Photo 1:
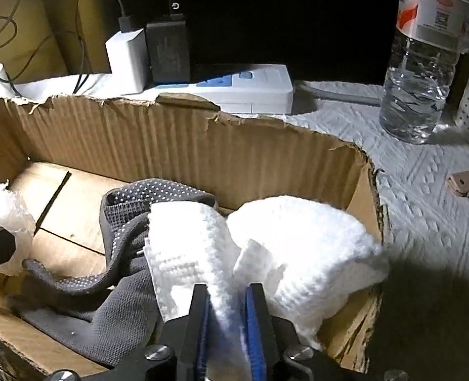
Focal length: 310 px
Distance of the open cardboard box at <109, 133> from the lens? 189 millimetres
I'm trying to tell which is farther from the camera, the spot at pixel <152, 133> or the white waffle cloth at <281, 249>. the spot at pixel <152, 133>
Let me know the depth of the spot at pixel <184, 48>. 267 millimetres
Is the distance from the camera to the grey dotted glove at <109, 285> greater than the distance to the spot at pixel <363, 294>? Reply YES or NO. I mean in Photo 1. YES
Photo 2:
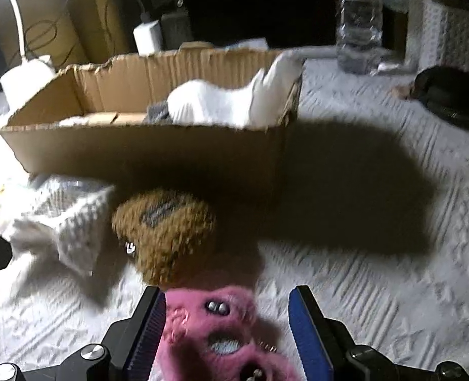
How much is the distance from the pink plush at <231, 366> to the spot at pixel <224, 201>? 126 millimetres
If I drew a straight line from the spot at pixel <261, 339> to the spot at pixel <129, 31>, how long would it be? 652 millimetres
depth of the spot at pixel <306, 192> 218 millimetres
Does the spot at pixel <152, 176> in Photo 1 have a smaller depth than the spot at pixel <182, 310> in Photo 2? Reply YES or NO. NO
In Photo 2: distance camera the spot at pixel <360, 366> 67 millimetres
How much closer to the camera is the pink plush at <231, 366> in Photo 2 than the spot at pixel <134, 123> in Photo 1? 71 millimetres
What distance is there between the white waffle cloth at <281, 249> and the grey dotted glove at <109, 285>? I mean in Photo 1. 89 millimetres
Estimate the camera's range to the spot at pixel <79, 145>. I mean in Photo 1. 203 millimetres
